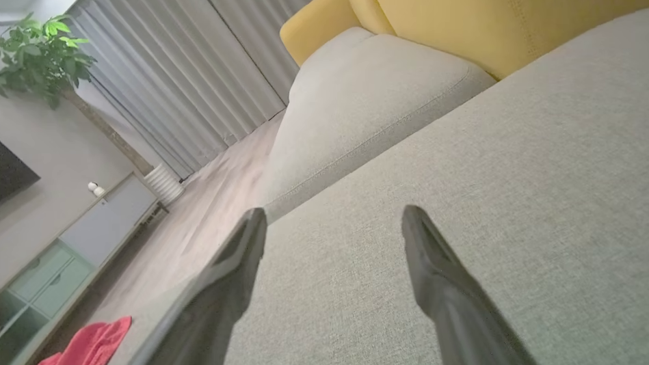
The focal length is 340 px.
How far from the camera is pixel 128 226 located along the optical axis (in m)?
2.697

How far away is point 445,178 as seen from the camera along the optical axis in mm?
314

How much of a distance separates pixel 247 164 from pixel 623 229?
2716mm

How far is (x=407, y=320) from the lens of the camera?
220 mm

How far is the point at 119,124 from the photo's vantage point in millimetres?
3710

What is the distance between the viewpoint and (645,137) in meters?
0.220

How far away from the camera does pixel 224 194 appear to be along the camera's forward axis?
8.048ft

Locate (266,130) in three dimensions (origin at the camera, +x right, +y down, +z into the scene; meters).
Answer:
(-0.600, -0.538, 3.504)

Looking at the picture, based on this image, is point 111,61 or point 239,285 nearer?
point 239,285

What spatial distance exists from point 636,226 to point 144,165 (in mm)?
4021

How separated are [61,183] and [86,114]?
86.4 cm

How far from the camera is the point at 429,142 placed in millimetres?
400

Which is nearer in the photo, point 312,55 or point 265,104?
point 312,55

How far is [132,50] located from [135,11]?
39.5 centimetres

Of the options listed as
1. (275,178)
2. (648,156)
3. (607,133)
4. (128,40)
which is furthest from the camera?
(128,40)

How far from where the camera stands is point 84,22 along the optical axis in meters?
3.465

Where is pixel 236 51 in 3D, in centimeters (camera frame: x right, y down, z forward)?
(-93.4, -139.7, 363.8)

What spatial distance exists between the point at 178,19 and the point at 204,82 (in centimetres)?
65.2

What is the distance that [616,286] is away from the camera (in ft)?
0.541

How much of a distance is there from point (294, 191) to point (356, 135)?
0.560 feet

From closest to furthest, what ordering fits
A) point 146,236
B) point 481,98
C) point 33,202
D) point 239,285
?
point 239,285 < point 481,98 < point 33,202 < point 146,236

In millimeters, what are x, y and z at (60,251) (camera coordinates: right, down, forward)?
(-1682, 443, 2122)

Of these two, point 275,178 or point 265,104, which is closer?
point 275,178
